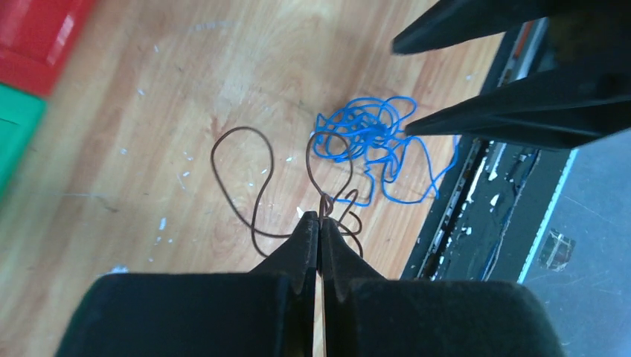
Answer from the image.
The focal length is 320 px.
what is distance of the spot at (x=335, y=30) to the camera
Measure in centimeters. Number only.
24.6

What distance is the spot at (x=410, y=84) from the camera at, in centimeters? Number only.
27.8

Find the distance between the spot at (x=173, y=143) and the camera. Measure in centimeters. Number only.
21.7

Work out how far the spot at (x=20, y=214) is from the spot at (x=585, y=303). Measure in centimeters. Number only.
59.7

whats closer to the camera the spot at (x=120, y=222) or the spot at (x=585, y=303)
spot at (x=120, y=222)

